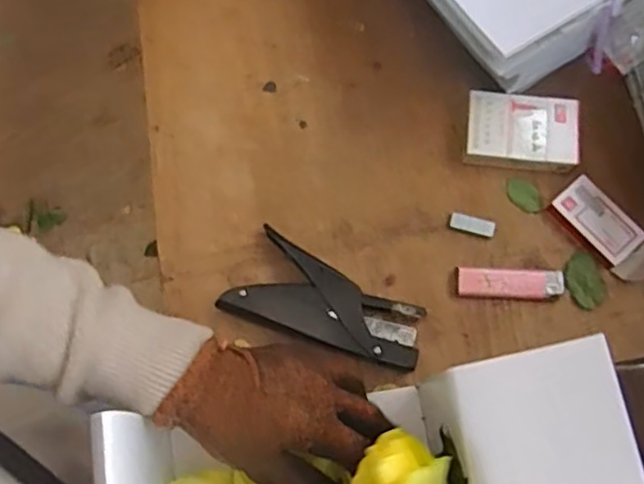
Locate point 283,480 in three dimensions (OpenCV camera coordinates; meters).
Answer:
(-0.023, 0.143, 0.389)

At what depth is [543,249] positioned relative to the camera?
20.23 inches

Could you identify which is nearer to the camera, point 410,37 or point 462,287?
point 462,287

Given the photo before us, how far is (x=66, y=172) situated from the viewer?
143.6 cm

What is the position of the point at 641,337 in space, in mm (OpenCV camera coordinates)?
(244, 73, 493)

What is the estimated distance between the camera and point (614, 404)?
263 millimetres

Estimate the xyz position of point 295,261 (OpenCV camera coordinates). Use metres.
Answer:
(-0.020, 0.015, 0.497)

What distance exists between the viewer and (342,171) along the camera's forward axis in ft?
1.747

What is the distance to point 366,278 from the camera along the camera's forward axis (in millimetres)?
510

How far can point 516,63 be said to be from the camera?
458 mm

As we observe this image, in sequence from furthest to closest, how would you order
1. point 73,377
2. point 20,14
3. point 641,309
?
point 20,14, point 641,309, point 73,377

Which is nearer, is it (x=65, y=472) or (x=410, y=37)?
(x=65, y=472)

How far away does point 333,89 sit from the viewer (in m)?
0.552

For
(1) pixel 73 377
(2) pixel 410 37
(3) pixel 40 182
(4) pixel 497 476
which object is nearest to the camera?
(4) pixel 497 476

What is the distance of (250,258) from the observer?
1.707 ft

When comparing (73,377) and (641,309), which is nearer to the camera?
(73,377)

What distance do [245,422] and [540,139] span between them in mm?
318

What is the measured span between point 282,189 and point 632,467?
341 mm

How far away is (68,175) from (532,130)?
3.857 feet

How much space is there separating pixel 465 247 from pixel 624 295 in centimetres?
12.6

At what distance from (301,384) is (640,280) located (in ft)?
0.943

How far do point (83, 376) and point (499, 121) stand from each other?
359 millimetres

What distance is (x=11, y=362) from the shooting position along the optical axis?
345 millimetres
